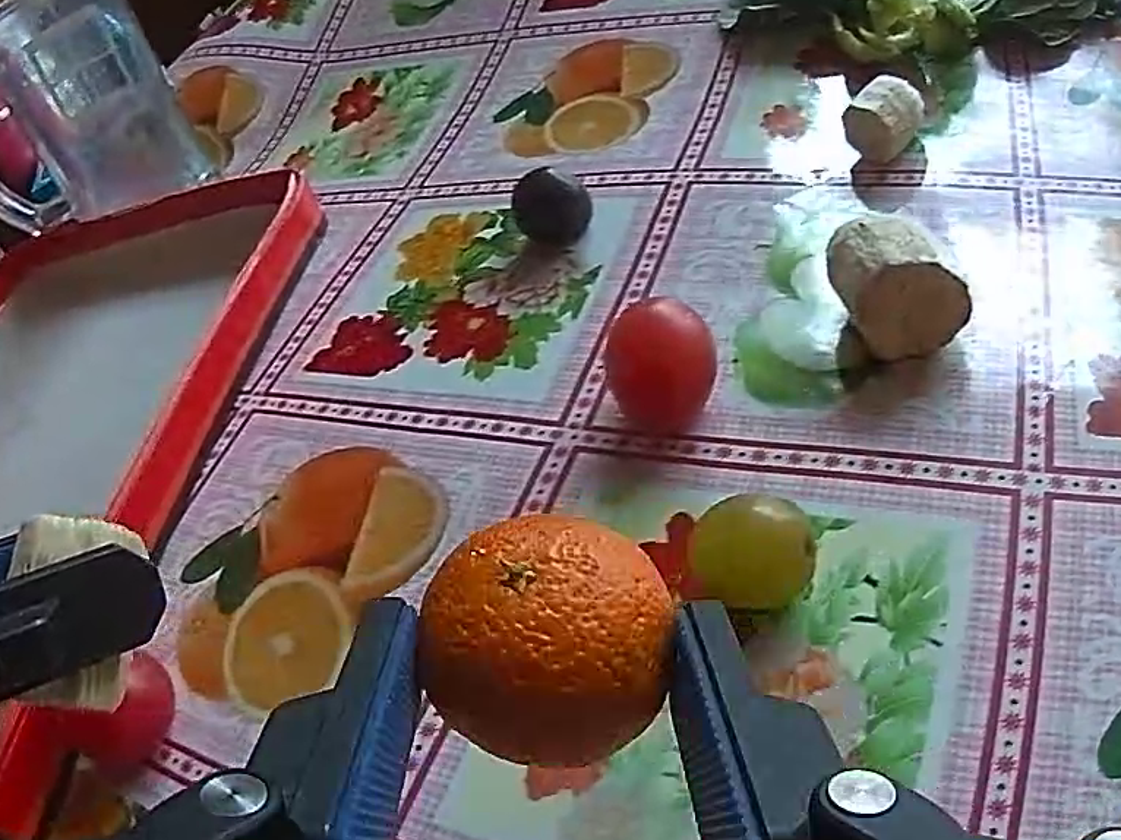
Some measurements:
> If both were identical tools, which would look larger to this wrist camera, the orange at (549, 635) or the green tomato at (754, 548)?
The orange.
> If you traced a finger across the picture starting from its left side, would it hit the orange at (549, 635) after the green tomato at (754, 548)?
No.
> If the lens is focused on the orange at (549, 635), should I tell the photographer to turn the focus nearer or farther to sharpen the red tomato at (659, 362)?
Farther.
> Suppose the picture is rotated 270 degrees counterclockwise. Is the green tomato at (754, 548) then in the top or bottom half?
Bottom.
